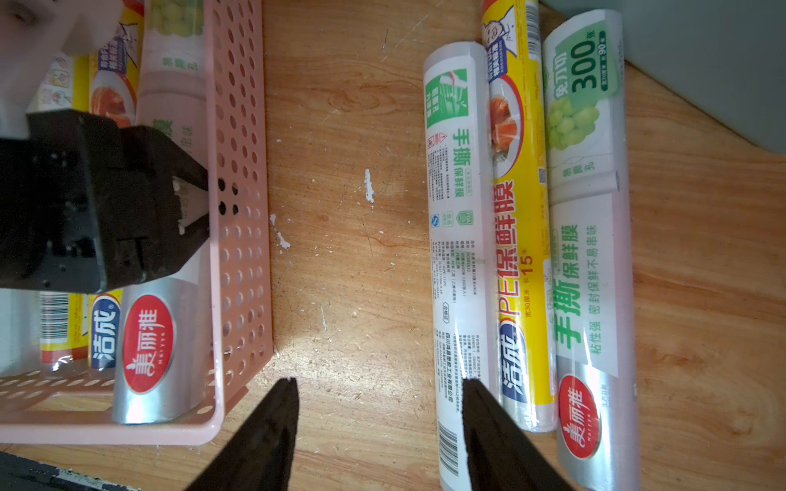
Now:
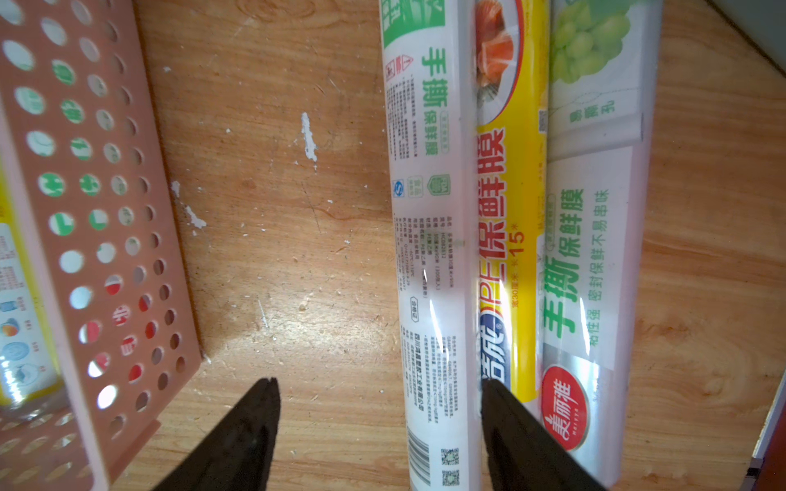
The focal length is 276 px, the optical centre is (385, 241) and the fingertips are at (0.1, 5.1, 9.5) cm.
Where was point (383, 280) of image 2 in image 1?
[420, 297]
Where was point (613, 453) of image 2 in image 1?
[629, 464]
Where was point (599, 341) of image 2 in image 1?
[602, 350]
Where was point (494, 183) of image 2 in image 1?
[507, 219]
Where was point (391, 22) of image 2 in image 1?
[432, 113]
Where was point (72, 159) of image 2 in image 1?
[230, 194]
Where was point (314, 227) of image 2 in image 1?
[368, 251]
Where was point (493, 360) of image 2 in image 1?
[512, 365]
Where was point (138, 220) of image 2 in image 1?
[252, 237]
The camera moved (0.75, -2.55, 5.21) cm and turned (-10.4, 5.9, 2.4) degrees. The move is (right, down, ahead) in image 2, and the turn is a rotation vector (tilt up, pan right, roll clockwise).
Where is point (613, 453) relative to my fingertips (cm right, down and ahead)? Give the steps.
Match in image 1: (629, 464)
Lens distortion: small
With the camera's turn undone = (629, 464) rotated by (10.4, -5.9, -2.4) degrees = (567, 371)
Disparity in y = 371 - 453 = -82 px
Pixels from centre = 371 - 241 = 130 px
Depth = (focal length * move down - pixels from centre * move ahead) / disparity = (276 * (-2.55) - 130 * 5.21) / (-82) = (-703.8 - 677.3) / (-82) = -1381.1 / (-82) = 16.8 cm
Right of the camera ≈ 14.0 cm
Down from the camera ≈ 12.1 cm
From the fingertips = (right, down, depth) - fingertips = (14.0, 12.1, 16.8) - (0.1, 5.1, 9.5) = (13.9, 7.0, 7.3) cm
Would the fingertips close on that exact spot? no
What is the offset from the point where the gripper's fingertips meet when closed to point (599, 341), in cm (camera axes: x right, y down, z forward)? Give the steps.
Match in image 1: (602, 350)
Lens distortion: small
With the camera's turn undone = (602, 350) rotated by (10.4, -5.9, -2.4) degrees = (553, 283)
Disparity in y = 283 - 341 = -58 px
Pixels from centre = 283 - 241 = 42 px
Depth = (focal length * move down - pixels from centre * move ahead) / disparity = (276 * (-2.55) - 42 * 5.21) / (-58) = (-703.8 - 218.82) / (-58) = -922.62 / (-58) = 15.9 cm
Right of the camera ≈ 12.4 cm
Down from the camera ≈ 5.4 cm
From the fingertips = (right, down, depth) - fingertips = (12.4, 5.4, 15.9) - (0.1, 5.1, 9.5) = (12.3, 0.3, 6.4) cm
Would the fingertips close on that exact spot? no
